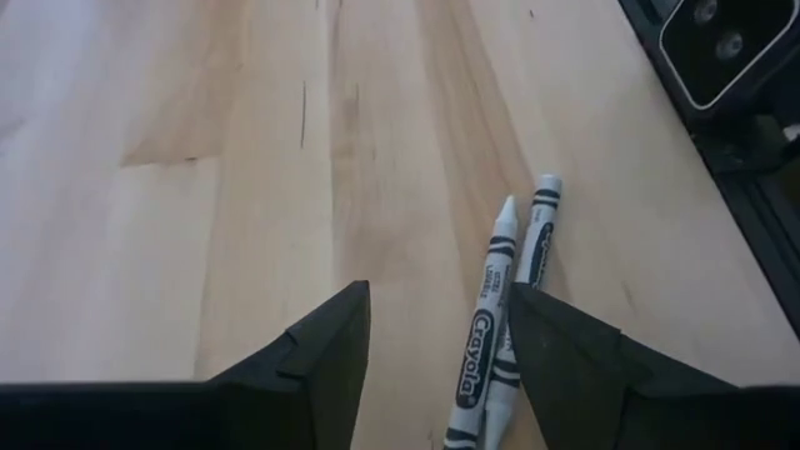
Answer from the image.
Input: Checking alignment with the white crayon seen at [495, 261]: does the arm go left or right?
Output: right
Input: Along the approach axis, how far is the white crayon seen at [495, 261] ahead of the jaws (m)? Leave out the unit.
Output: 0.022
